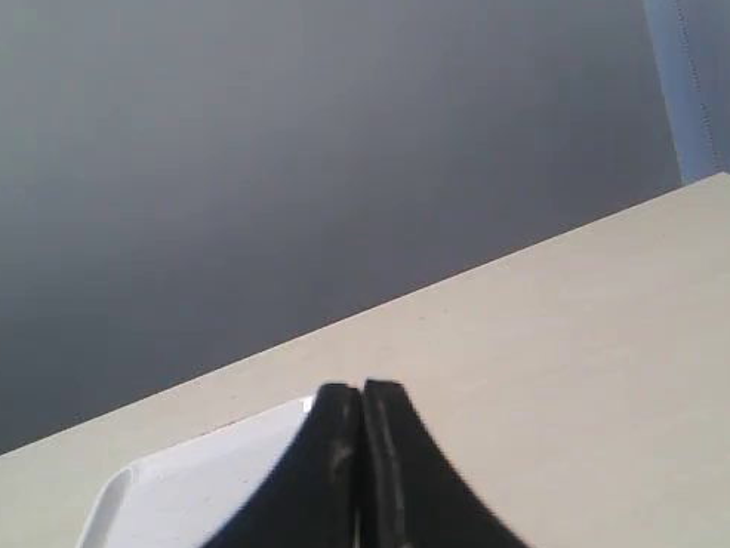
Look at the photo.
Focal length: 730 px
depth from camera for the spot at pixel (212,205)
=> 94.9 centimeters.
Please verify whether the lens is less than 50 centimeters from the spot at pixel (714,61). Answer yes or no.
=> No.
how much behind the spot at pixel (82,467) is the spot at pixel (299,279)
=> 36.7 centimeters.
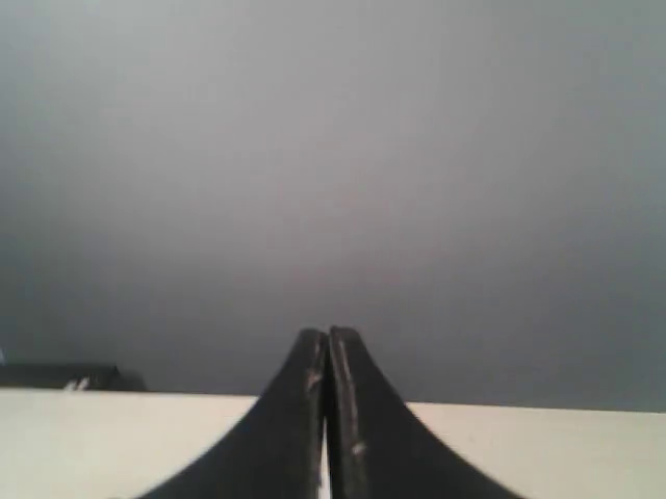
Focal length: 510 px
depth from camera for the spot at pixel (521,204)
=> 85.9 centimeters.
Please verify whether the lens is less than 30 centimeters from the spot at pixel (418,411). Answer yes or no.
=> No.
